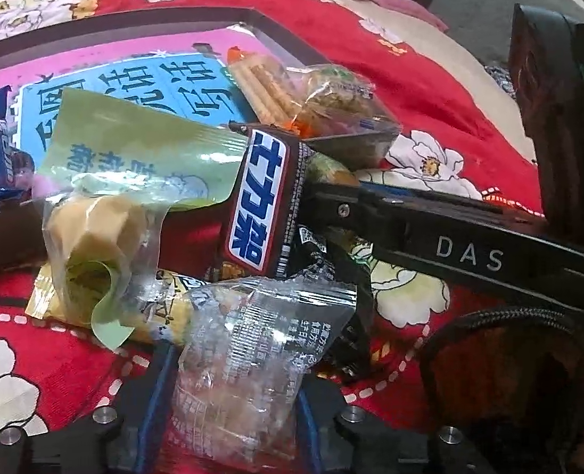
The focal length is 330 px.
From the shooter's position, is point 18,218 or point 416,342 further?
point 416,342

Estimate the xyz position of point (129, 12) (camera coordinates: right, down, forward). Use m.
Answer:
(-0.137, -0.217, 0.227)

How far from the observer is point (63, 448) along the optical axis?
49 millimetres

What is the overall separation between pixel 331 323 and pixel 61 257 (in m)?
0.089

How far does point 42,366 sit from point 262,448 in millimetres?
86

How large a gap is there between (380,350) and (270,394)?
2.92 inches

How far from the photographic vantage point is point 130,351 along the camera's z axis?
108 millimetres

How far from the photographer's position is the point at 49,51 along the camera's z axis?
0.653 ft

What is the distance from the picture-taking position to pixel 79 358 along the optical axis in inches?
3.82

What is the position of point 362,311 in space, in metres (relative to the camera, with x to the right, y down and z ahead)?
(0.029, 0.029, 0.128)

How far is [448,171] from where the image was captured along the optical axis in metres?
0.239

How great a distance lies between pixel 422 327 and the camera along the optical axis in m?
0.154

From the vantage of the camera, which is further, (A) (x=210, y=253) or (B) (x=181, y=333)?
(A) (x=210, y=253)

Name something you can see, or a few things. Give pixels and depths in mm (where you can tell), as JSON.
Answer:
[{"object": "brown chocolate bar", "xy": [266, 200], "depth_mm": 127}, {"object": "yellow packet", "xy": [154, 308], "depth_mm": 106}, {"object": "crinkled clear packet", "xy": [250, 356]}, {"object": "bagged yellow cake", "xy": [96, 232], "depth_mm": 87}, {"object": "pale green pouch", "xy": [138, 158], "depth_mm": 117}]

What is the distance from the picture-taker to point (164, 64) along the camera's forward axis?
0.226m

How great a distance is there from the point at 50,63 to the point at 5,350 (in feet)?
0.798

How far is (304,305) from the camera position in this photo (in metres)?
0.096

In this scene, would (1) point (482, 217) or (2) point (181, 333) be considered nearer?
(1) point (482, 217)
